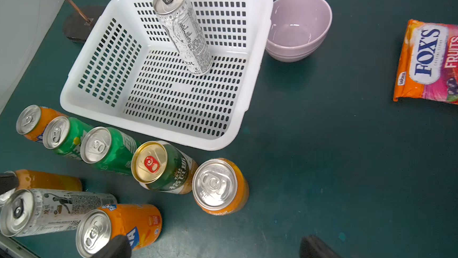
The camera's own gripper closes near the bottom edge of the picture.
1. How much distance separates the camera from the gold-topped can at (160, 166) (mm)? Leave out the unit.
236
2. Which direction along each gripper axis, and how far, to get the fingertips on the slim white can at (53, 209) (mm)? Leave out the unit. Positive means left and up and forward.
221, -98, 120
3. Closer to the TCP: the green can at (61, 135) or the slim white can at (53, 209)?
slim white can
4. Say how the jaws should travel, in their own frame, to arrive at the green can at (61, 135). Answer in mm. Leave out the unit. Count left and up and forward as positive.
252, -31, 208
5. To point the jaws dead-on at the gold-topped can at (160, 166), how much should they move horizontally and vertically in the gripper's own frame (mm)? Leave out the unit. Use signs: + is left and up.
68, -41
